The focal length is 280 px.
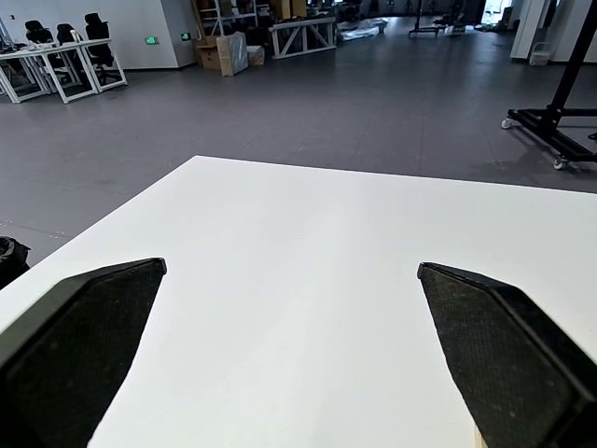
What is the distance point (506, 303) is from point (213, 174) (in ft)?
1.589

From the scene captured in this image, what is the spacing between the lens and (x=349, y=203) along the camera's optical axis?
0.384 meters

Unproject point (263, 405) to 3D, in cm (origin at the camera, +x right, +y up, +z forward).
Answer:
(-2.4, -11.1, 19.6)

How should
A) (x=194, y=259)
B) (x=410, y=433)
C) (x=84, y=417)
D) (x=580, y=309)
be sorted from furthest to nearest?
(x=194, y=259)
(x=580, y=309)
(x=410, y=433)
(x=84, y=417)

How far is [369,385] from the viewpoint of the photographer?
0.202m

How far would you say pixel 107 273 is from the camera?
0.074m

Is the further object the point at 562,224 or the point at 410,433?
the point at 562,224

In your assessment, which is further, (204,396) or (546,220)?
(546,220)

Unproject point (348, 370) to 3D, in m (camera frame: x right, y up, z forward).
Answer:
(0.037, -0.093, 0.211)

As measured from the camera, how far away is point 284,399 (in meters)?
0.198

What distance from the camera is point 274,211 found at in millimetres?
383

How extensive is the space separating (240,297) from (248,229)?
11.0 cm

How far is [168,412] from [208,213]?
0.254 meters

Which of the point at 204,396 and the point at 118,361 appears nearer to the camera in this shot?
the point at 118,361

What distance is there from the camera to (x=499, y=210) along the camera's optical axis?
1.144ft

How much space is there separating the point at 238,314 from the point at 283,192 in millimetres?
216

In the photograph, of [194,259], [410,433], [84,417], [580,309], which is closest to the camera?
[84,417]

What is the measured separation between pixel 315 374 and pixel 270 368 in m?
0.034

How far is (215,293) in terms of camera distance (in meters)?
0.279

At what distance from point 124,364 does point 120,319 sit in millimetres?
13

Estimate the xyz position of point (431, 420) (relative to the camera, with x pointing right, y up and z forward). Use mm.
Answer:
(85, -113, 182)

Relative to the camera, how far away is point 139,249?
341mm

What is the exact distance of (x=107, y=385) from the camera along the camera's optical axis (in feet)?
0.230
